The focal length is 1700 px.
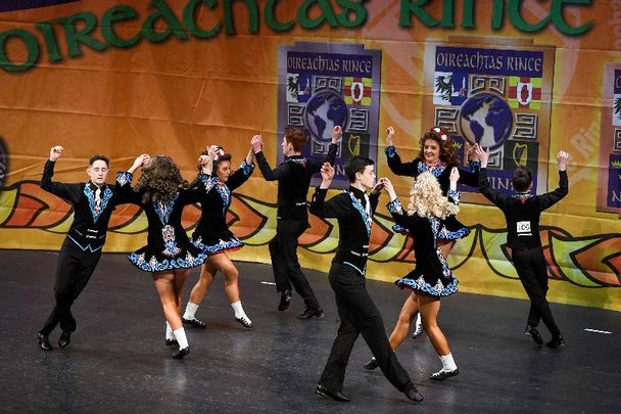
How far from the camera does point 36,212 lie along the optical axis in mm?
18441

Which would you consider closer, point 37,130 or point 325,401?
point 325,401

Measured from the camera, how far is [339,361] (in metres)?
11.3

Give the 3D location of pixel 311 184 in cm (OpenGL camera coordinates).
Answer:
(1, 23, -1750)

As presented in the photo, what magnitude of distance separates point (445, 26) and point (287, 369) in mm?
4915

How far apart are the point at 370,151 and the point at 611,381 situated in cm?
519

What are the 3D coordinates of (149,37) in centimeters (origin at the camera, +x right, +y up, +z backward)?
(-172, 181, -1814)

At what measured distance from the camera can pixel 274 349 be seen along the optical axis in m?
13.3

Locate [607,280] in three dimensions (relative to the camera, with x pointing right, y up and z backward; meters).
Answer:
(2.70, -0.67, -15.50)

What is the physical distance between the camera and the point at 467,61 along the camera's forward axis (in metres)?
16.0

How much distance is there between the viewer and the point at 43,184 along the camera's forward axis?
12635 millimetres

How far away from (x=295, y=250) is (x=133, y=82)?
4.22 metres

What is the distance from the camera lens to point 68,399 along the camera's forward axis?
441 inches

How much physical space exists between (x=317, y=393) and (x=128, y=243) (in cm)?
730

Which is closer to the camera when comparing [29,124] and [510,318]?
[510,318]

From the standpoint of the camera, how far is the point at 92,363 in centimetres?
1249

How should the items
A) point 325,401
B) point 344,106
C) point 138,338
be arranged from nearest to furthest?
point 325,401 < point 138,338 < point 344,106

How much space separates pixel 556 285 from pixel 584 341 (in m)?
1.89

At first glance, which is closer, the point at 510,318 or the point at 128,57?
the point at 510,318

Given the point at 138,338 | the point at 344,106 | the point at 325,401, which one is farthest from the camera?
the point at 344,106

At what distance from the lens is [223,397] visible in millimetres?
11388

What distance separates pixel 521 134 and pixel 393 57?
1575 mm

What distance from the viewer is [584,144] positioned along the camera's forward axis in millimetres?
15431
